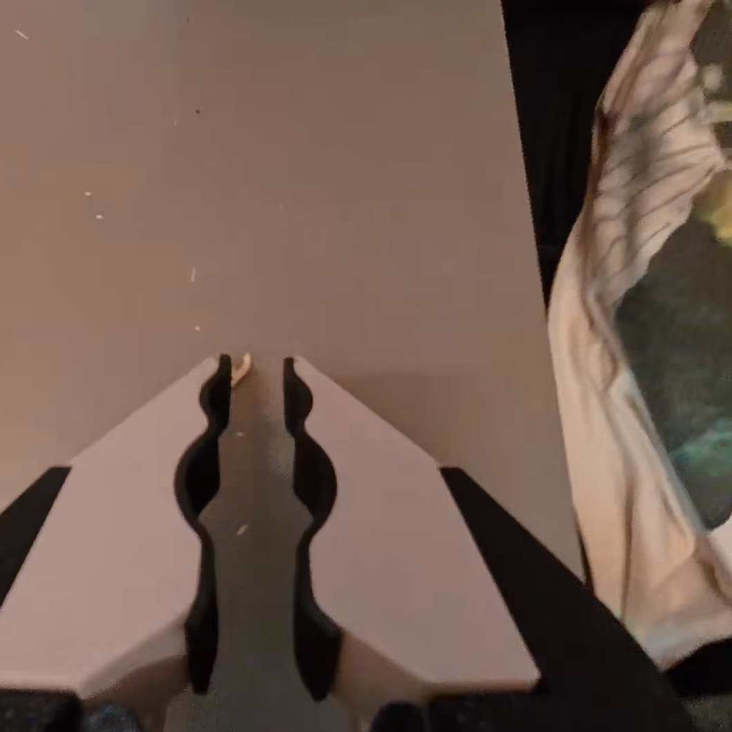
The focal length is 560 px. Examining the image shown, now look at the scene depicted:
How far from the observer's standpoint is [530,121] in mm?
290

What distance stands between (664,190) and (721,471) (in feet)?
0.362

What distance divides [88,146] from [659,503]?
261mm

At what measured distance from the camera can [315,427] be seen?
106 millimetres

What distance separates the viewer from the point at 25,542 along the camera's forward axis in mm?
71

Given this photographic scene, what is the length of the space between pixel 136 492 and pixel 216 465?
29mm

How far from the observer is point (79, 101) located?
0.577 feet

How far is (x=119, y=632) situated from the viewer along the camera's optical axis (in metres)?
0.061

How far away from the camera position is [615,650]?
7.2 centimetres

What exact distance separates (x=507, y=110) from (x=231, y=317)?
0.420ft

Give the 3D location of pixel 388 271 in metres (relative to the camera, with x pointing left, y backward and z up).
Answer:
(-0.004, -0.192, 0.029)

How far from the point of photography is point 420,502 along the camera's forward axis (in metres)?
0.091

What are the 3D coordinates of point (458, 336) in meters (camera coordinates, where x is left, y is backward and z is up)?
(-0.027, -0.193, 0.008)

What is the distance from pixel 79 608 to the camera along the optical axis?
6.3 centimetres

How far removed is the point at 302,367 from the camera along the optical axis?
0.417ft

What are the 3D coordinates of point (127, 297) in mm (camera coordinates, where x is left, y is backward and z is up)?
(75, -163, 20)

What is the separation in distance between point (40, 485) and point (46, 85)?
0.501ft
